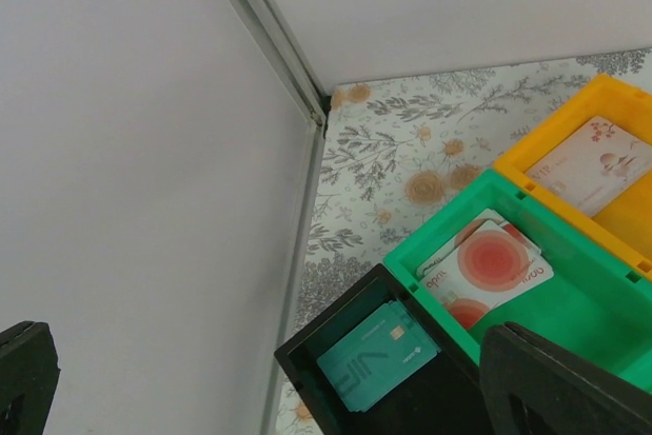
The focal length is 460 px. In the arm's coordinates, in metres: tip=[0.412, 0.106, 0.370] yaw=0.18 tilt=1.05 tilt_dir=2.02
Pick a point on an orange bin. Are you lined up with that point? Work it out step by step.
Orange bin: at (648, 229)
Going straight down, the gripper lands at: (456, 429)
Offset right in the picture ≈ 0.181 m
Offset up in the picture ≈ 0.141 m
Picture right, in the arm's axes = (cos(yaw), sin(yaw)) = (cos(0.18), sin(0.18)) = (0.984, 0.179)
Picture up, in the arm's axes = (-sin(yaw), cos(yaw)) = (-0.179, 0.984)
Move = offset right · picture right + offset up · picture up = 0.181 · (0.984, 0.179) + 0.141 · (-0.179, 0.984) = (0.153, 0.171) m
New position = tip + move = (0.412, 0.106) + (0.153, 0.171) = (0.565, 0.277) m
Length of the move = √(0.153² + 0.171²) = 0.229 m
Lined up (within 0.02 m)? 0.229 ≥ 0.02, so no
